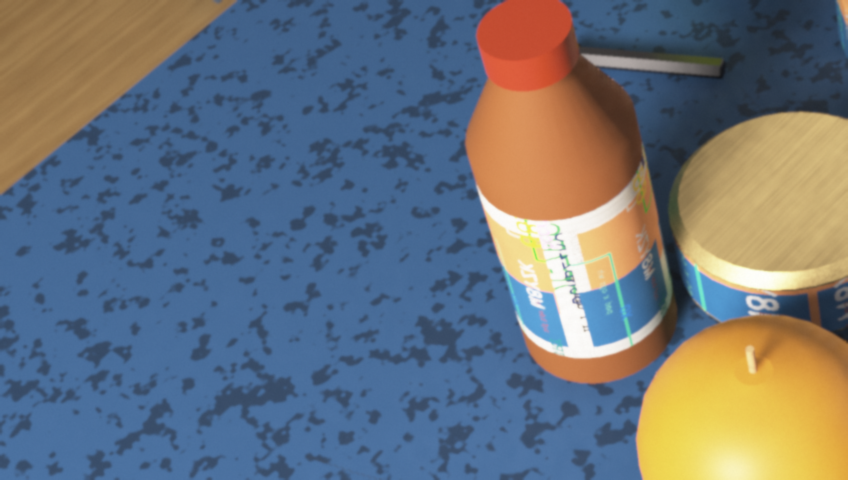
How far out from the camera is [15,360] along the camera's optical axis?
2.390 feet

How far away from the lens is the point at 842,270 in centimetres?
61.9

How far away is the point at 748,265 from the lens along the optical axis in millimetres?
627

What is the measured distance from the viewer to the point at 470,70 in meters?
0.78

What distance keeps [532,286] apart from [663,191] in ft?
0.35

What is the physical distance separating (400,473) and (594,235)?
0.380 feet

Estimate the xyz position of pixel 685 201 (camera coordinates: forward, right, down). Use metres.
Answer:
(0.654, 0.093, -0.014)

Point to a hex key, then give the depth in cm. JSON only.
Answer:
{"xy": [655, 62], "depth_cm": 74.7}

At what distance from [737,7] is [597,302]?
202mm

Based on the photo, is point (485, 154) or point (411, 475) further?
point (411, 475)

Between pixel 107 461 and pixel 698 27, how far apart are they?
30.0 centimetres

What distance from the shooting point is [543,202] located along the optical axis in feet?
1.92

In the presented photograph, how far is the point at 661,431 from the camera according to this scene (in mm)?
558

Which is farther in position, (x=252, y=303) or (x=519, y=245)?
(x=252, y=303)

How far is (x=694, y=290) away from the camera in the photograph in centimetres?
65.6

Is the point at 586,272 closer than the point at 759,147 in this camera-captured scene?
Yes

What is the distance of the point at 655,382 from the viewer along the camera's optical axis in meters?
0.57

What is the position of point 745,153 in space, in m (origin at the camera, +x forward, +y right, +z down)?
(0.662, 0.116, -0.031)
